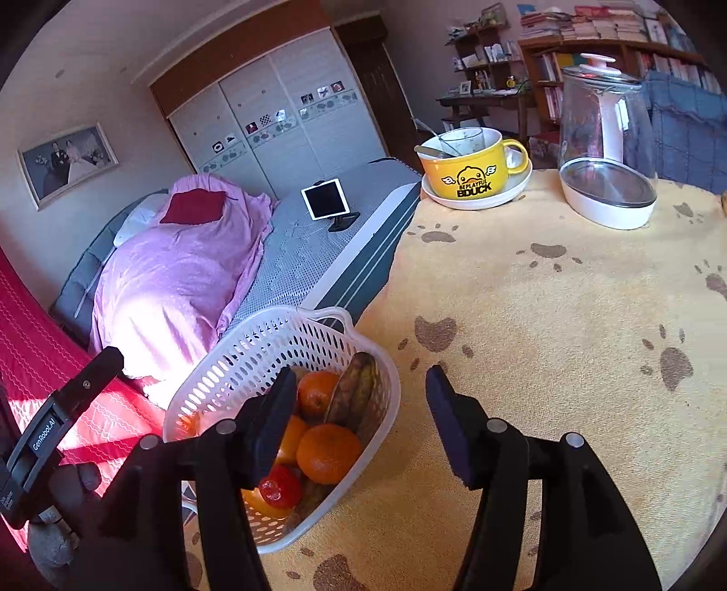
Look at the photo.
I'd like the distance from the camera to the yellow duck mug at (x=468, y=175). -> about 32.9 centimeters
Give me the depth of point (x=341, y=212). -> about 124.9 centimeters
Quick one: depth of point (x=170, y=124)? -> about 252.1 centimeters
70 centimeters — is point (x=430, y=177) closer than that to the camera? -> yes
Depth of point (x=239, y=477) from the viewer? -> about 6.0 centimeters
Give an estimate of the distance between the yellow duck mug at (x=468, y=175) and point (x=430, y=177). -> about 6.4 centimeters
